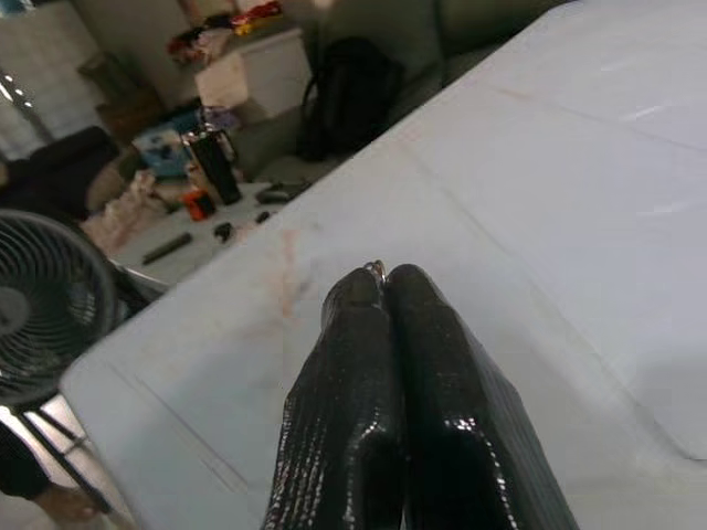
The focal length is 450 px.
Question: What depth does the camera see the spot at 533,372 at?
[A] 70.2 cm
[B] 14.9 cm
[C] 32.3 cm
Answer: B

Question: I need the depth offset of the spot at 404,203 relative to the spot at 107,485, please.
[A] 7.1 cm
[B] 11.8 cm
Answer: B

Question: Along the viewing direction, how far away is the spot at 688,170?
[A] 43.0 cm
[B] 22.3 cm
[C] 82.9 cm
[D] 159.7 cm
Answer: B

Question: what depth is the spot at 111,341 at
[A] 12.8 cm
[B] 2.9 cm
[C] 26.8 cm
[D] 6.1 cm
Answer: C

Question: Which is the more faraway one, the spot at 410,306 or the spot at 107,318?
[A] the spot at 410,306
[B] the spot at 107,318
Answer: B

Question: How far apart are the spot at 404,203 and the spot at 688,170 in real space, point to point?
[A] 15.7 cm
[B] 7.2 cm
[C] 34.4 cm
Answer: A

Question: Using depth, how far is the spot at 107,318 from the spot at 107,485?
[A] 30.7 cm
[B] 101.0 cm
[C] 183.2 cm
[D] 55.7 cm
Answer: D

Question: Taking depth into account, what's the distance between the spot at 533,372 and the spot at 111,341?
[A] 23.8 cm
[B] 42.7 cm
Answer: A

